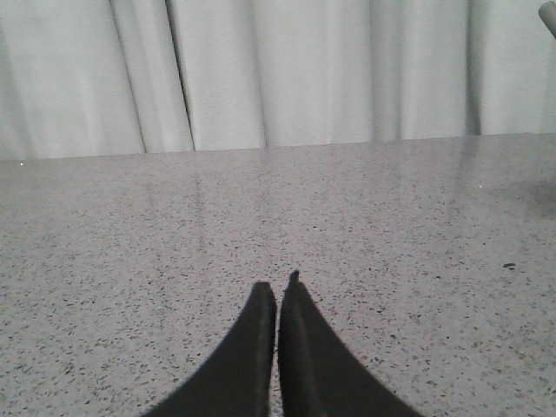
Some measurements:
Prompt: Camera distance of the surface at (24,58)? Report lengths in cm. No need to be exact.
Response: Around 56 centimetres.

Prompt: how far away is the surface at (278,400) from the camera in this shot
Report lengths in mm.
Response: Around 207 millimetres.

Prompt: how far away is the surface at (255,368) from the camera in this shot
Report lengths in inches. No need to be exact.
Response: Around 3 inches.

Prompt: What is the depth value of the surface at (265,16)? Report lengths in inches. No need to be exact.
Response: Around 23 inches.

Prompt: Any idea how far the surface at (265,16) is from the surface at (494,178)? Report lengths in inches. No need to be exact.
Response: Around 14 inches.

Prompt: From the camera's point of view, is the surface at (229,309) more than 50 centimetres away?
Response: No.

